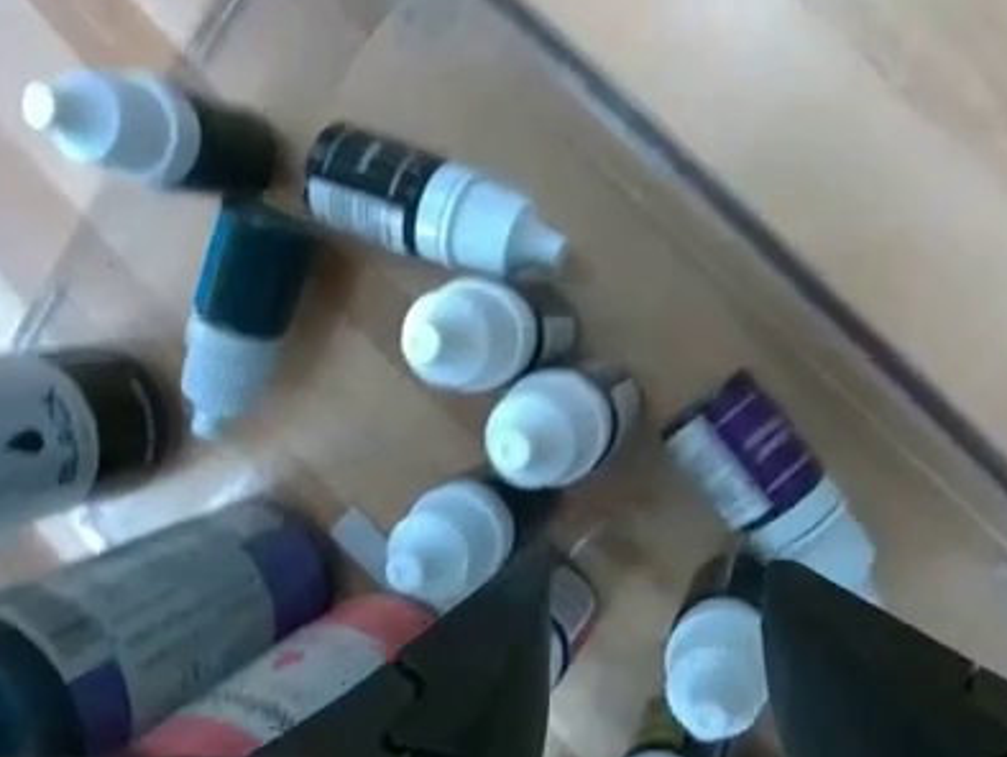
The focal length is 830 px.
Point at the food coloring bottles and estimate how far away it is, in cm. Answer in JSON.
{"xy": [497, 333], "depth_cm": 12.7}
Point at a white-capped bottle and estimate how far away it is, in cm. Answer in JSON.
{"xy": [716, 661], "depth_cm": 12.5}
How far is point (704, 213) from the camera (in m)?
0.152
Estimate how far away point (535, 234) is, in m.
0.144
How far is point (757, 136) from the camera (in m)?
0.147
